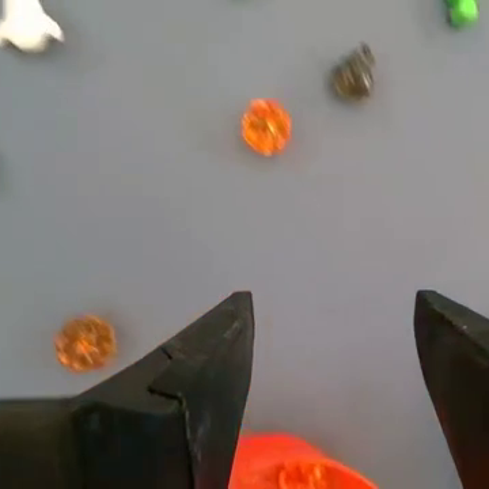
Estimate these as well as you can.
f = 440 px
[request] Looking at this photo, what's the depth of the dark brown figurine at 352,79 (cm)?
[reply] 20.9 cm
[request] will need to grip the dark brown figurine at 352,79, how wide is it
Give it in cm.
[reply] 1.9 cm
